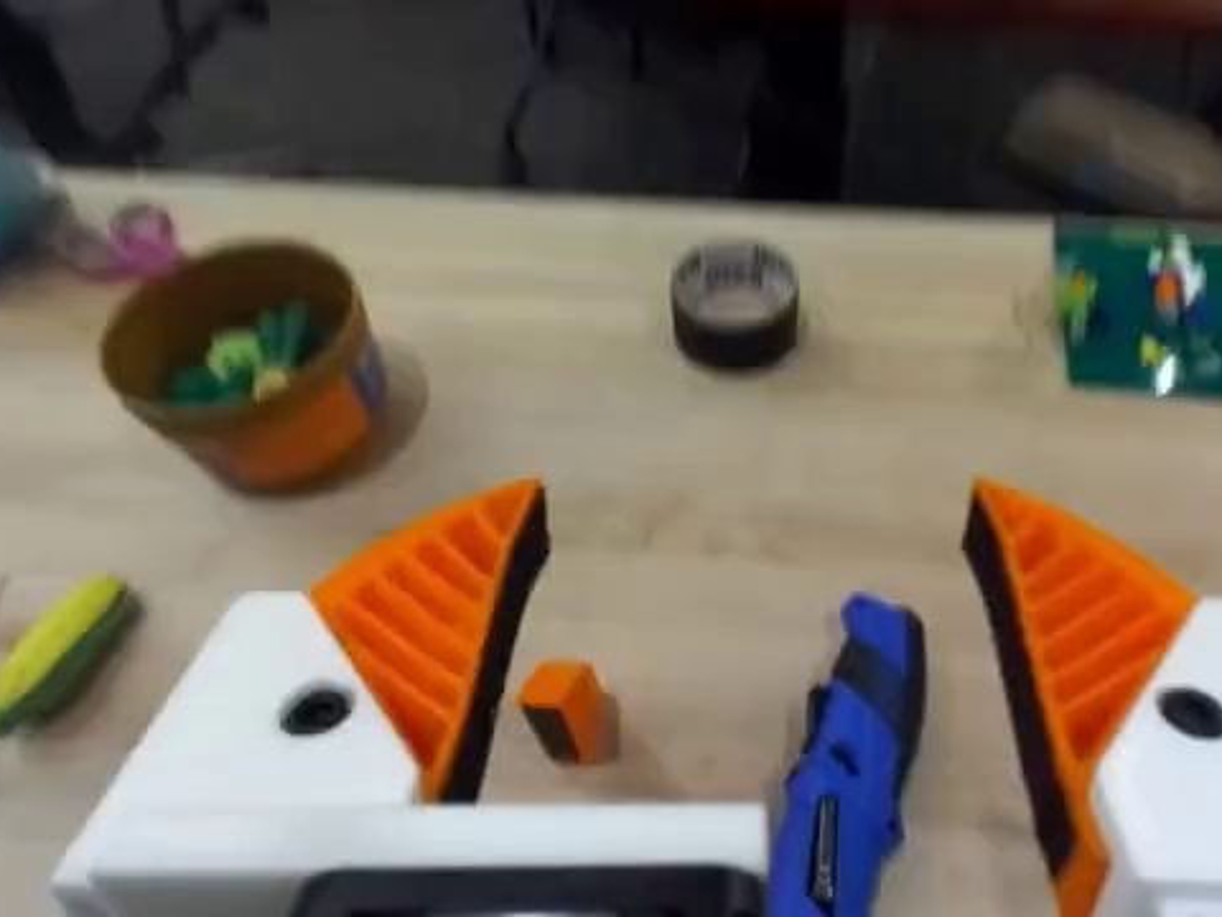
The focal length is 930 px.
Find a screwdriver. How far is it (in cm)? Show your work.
Position in the image: (851, 742)
Opposite edges: (800, 751), (907, 776)
Size in the image = √((907 − 800)² + (776 − 751)²) = 110 px
Actual size ≈ 5.1 cm
Depth = focal length × actual size / size in the image = 930 × 5.1 / 110 = 43.1 cm
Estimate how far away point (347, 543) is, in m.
0.547
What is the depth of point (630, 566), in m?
0.535
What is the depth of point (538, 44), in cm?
225.4
